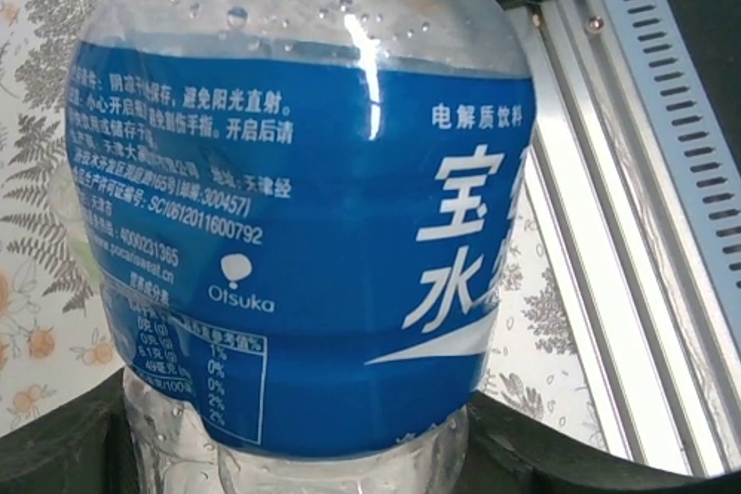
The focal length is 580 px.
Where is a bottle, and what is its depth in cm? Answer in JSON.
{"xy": [300, 107], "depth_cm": 5.3}
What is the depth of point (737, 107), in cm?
37.4
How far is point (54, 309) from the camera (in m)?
0.387
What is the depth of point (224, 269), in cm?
6.2
